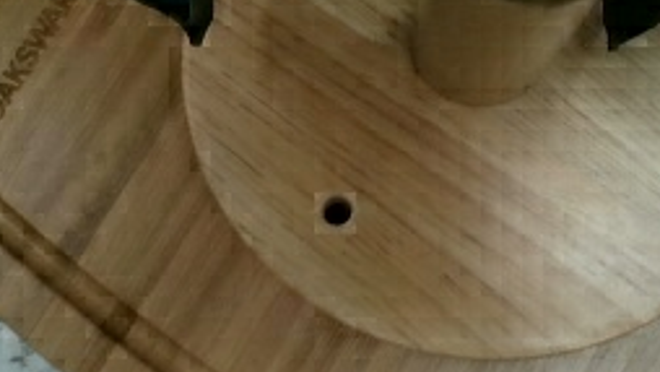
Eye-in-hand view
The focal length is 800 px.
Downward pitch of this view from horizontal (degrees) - 80 degrees
